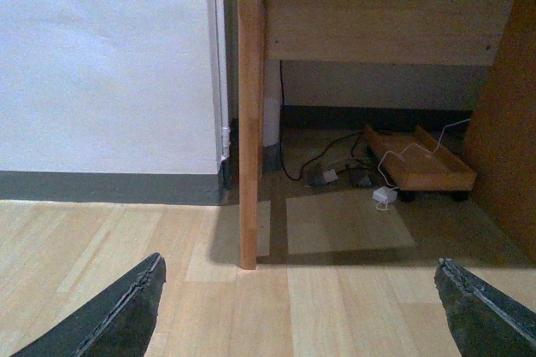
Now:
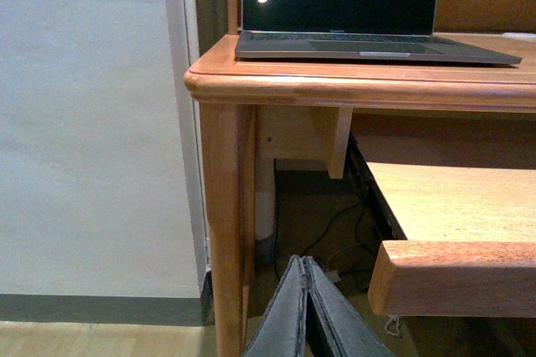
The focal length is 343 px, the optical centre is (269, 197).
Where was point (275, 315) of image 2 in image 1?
on the gripper
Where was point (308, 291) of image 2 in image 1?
on the gripper
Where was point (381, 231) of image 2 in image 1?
moved
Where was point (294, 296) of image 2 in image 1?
on the gripper
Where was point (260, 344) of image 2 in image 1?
on the gripper
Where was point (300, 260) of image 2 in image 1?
on the gripper
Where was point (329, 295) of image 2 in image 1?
on the gripper
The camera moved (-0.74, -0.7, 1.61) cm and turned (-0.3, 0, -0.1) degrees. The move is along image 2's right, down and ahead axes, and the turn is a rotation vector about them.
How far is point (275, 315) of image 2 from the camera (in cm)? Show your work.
Same point in image 1: it moves with the camera, so can't triangulate
Depth by eye ≈ 7.3 cm
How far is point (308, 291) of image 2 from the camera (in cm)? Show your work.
Same point in image 1: it moves with the camera, so can't triangulate
Depth by eye ≈ 8.2 cm
